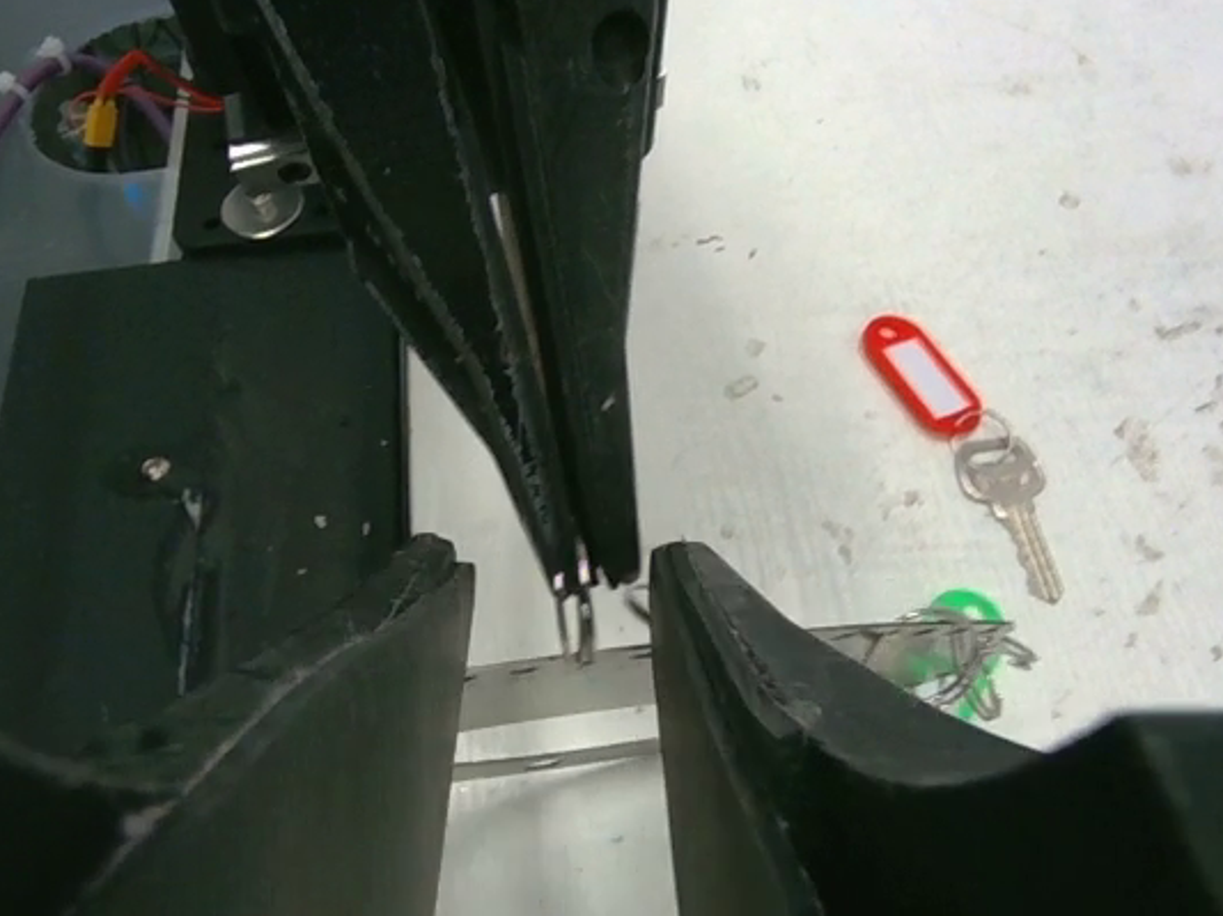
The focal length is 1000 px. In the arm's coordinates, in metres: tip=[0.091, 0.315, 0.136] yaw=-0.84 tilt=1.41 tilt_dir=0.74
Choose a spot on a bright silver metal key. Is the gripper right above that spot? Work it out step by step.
Bright silver metal key: pixel (999, 469)
Going straight down, the gripper lands at: (555, 561)
Error right in the picture ≈ 0.123 m
Error up in the picture ≈ 0.087 m
Picture right, in the arm's axes = (cos(yaw), sin(yaw)) = (cos(-0.84), sin(-0.84)) = (0.667, -0.745)
Picture up, in the arm's axes = (-sin(yaw), cos(yaw)) = (0.745, 0.667)
Move = error right × picture right + error up × picture up = 0.123 × (0.667, -0.745) + 0.087 × (0.745, 0.667) = (0.147, -0.034) m
New position = tip + move = (0.091, 0.315) + (0.147, -0.034) = (0.238, 0.281) m
Length of the move = √(0.147² + (-0.034)²) = 0.151 m
Lined up (within 0.02 m)? 0.151 ≥ 0.02, so no
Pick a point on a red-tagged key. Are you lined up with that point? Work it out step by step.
Red-tagged key: pixel (909, 361)
Going straight down, the gripper lands at: (555, 561)
Error right in the picture ≈ 0.103 m
Error up in the picture ≈ 0.127 m
Picture right, in the arm's axes = (cos(yaw), sin(yaw)) = (cos(-0.84), sin(-0.84)) = (0.667, -0.745)
Picture up, in the arm's axes = (-sin(yaw), cos(yaw)) = (0.745, 0.667)
Move = error right × picture right + error up × picture up = 0.103 × (0.667, -0.745) + 0.127 × (0.745, 0.667) = (0.163, 0.008) m
New position = tip + move = (0.091, 0.315) + (0.163, 0.008) = (0.254, 0.323) m
Length of the move = √(0.163² + 0.008²) = 0.163 m
Lined up (within 0.02 m)? 0.163 ≥ 0.02, so no
